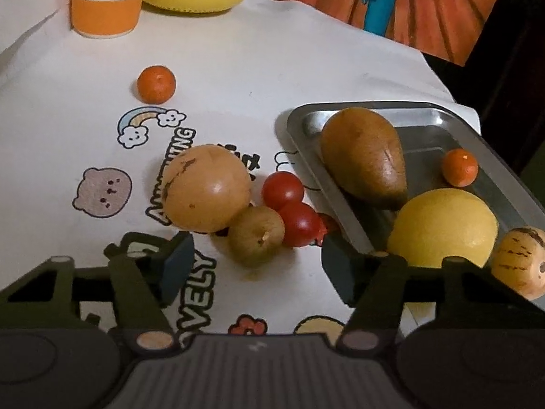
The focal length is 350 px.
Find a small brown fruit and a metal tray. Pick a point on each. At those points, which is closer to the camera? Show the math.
Small brown fruit: at (256, 235), depth ≈ 16.0 cm
Metal tray: at (435, 114), depth ≈ 32.6 cm
Compare the depths: 16.0 < 32.6
Closer to the camera: small brown fruit
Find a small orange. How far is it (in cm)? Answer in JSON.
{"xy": [459, 167], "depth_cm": 24.7}
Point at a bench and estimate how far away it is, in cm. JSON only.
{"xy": [19, 119], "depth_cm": 20.9}
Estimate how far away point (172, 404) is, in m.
0.042
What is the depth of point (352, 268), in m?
0.105
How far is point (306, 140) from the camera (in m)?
0.250
